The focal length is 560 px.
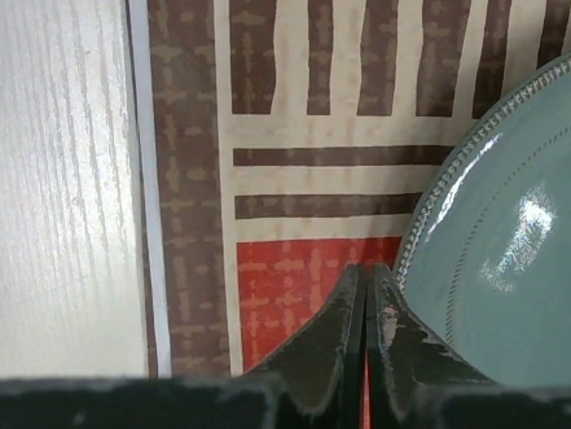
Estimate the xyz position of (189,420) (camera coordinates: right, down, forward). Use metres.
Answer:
(-0.005, 0.012, 0.033)

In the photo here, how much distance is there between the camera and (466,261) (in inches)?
8.14

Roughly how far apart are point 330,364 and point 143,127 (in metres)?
0.130

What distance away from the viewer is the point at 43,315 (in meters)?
0.213

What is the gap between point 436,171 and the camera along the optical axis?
0.206m

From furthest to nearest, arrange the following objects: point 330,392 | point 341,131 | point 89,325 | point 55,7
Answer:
point 89,325, point 341,131, point 55,7, point 330,392

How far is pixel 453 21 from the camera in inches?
7.23

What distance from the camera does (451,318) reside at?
21.6cm

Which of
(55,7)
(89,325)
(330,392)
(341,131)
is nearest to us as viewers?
(330,392)

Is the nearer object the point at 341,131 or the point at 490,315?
the point at 341,131

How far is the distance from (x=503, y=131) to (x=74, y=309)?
164 mm

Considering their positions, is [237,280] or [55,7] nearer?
[55,7]

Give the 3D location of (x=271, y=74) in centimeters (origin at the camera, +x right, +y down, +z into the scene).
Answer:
(-0.4, -4.6, 18.7)

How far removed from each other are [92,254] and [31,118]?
49mm

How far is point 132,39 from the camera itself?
0.587 ft

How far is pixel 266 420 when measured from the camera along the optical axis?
3.3 cm

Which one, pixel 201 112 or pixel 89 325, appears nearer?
pixel 201 112

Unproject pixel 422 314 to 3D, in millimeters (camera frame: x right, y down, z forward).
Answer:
(52, 38, 208)

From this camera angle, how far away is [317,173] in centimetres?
20.1

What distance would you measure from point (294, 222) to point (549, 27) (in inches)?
4.61

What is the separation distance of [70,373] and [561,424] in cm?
22.0

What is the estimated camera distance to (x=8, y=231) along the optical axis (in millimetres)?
200

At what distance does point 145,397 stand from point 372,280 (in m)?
0.096
